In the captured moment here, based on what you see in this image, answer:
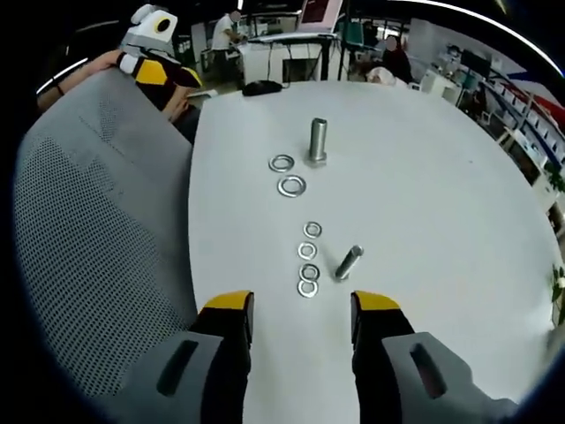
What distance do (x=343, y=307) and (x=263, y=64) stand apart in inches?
89.99

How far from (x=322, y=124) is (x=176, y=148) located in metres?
0.248

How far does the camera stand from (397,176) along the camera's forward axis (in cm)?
24.8

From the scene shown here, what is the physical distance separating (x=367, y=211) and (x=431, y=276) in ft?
0.364

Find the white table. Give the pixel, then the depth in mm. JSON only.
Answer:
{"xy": [440, 177], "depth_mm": 254}

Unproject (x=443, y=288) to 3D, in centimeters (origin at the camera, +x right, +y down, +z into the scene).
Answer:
(17.1, 8.8, 14.8)

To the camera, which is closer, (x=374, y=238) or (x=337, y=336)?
(x=337, y=336)

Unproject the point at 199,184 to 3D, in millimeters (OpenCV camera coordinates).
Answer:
(-136, -38, 243)

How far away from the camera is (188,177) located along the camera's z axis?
0.281m

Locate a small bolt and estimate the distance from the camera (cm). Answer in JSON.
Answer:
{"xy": [348, 261], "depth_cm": 13.1}

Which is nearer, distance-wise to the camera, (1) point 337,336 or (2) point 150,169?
(1) point 337,336

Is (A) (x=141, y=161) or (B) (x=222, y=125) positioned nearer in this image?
(A) (x=141, y=161)

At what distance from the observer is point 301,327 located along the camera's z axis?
0.140 metres

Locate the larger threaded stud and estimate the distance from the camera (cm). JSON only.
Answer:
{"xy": [318, 142], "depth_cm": 22.6}

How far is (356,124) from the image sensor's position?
1.106ft

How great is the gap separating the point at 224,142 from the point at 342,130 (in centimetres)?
21.7

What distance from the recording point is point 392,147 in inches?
11.58

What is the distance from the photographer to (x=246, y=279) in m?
0.167

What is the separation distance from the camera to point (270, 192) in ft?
0.752

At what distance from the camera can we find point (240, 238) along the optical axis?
7.58 inches
